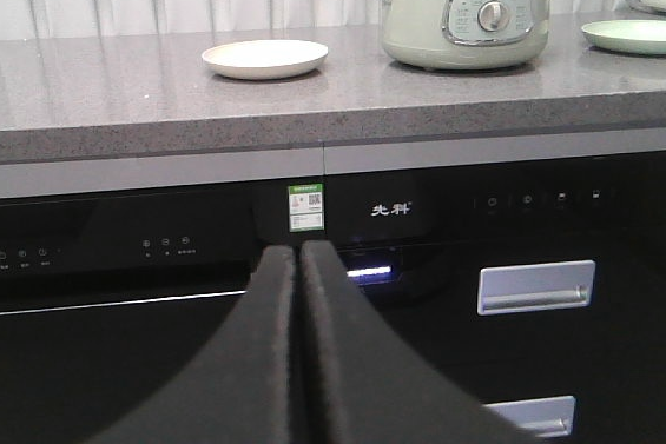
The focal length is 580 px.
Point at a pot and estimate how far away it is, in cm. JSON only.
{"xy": [443, 22], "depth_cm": 80.1}
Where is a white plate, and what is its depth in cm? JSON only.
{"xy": [660, 31], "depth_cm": 100.1}
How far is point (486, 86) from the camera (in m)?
0.775
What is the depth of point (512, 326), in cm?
85.2
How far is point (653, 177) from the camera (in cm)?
78.6
